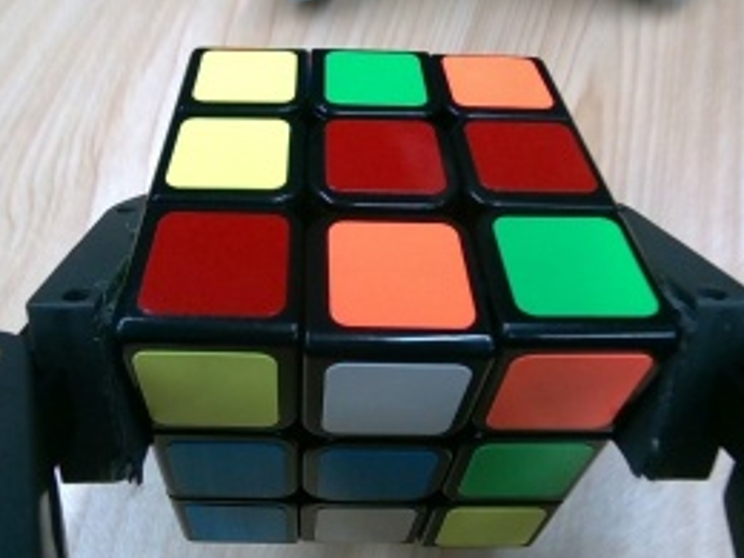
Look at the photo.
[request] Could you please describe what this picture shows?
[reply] A scrambled puzzle cube with colourful stickers and black edges is held between two black gripper fingers above a pale wood-grain surface.
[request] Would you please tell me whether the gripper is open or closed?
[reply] The gripper is closed around an object, with its fingers held apart by it.
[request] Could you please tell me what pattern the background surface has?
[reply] It has a pale, streaky wood-grain pattern.
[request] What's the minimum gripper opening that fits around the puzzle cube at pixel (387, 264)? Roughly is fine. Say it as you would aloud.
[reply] six centimetres
